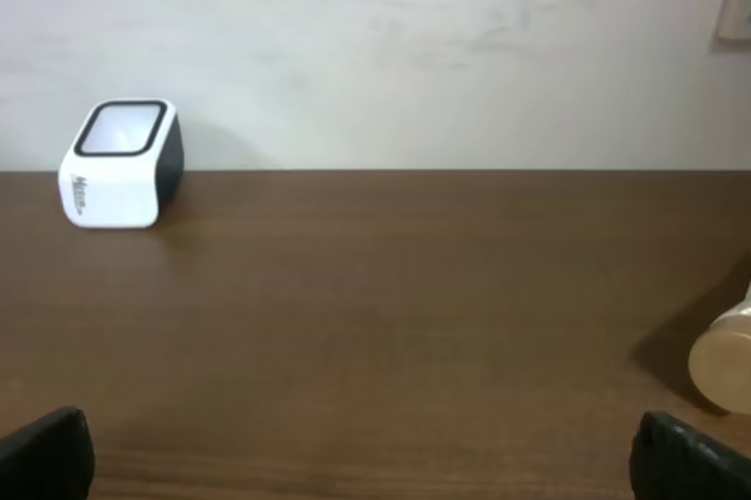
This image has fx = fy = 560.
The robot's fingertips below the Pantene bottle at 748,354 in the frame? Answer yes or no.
yes
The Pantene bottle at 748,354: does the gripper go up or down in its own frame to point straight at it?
down
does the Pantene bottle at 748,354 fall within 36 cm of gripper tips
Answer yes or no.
yes
